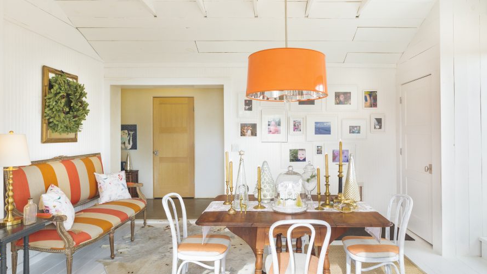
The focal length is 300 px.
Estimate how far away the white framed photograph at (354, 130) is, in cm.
441.4
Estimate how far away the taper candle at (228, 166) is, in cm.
279.3
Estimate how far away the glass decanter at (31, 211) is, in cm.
236.5
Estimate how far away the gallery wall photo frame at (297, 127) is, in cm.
443.0
